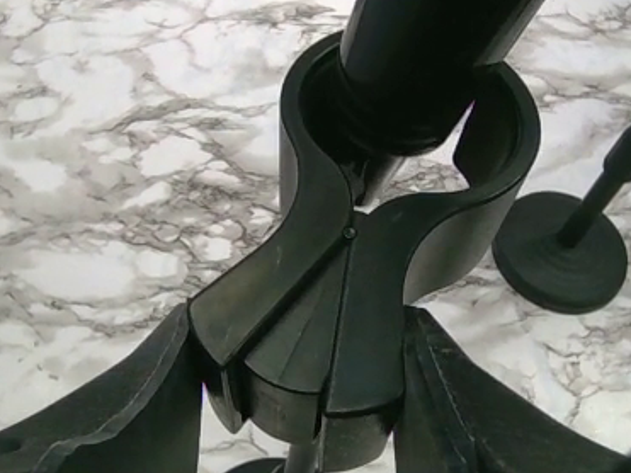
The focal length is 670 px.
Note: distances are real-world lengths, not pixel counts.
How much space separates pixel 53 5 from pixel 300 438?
0.622 meters

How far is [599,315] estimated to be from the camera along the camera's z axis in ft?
1.656

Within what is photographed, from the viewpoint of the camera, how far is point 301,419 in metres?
0.123

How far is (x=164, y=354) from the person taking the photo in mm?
113

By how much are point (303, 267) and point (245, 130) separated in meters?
0.463

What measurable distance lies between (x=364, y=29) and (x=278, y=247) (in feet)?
0.156

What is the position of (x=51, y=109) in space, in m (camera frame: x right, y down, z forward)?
(-0.222, -0.107, 0.568)

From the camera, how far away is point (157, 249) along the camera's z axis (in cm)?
50.2

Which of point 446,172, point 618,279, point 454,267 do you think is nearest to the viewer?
point 454,267

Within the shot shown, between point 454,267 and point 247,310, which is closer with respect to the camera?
point 247,310

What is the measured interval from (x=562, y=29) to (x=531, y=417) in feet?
2.292

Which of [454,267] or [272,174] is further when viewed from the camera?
[272,174]

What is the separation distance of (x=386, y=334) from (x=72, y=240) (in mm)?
426

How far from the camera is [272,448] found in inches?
16.88

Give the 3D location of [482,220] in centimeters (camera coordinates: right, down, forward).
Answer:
(3.5, -0.3, 14.0)

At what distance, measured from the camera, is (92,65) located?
0.602m

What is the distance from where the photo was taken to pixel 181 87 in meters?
0.596

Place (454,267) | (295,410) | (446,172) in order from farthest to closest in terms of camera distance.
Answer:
1. (446,172)
2. (454,267)
3. (295,410)

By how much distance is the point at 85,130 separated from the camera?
56.0 centimetres

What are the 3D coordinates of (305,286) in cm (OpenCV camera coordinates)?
(-0.2, 1.0, 12.7)

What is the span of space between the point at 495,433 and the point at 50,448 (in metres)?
0.051

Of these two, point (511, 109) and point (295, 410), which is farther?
point (511, 109)

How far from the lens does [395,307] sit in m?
0.123
